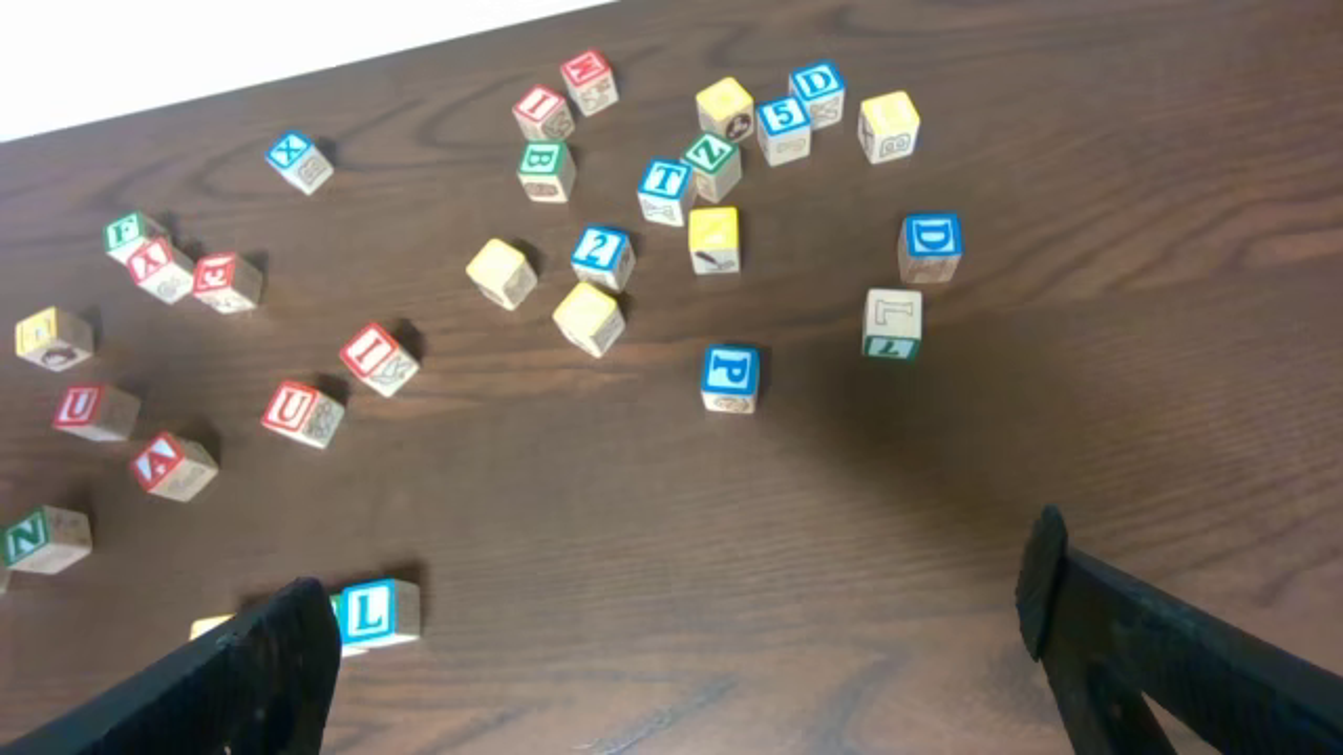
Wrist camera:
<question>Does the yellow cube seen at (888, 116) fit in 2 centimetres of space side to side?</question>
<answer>No</answer>
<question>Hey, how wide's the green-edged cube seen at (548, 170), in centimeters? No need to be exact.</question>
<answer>4 centimetres</answer>
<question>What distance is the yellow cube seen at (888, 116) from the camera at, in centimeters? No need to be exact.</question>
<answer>44 centimetres</answer>
